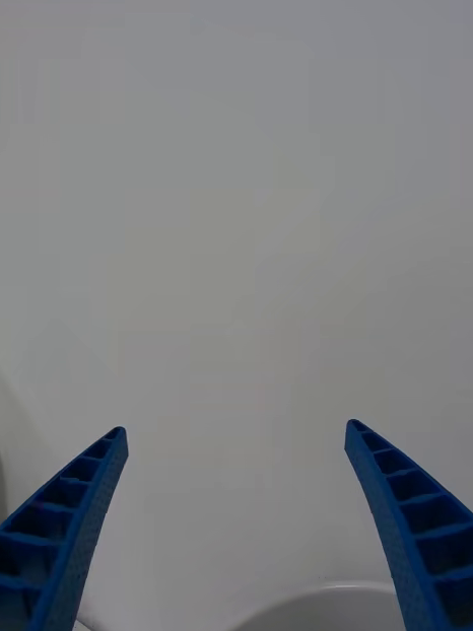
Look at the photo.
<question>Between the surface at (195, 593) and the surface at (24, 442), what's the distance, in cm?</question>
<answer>Approximately 33.1 cm.</answer>
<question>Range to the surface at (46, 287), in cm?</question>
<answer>Approximately 43.4 cm.</answer>
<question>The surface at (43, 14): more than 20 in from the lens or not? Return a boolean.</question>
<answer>False</answer>
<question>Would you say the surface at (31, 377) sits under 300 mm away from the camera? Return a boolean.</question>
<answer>False</answer>
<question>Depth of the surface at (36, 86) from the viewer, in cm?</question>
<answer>Approximately 38.0 cm.</answer>
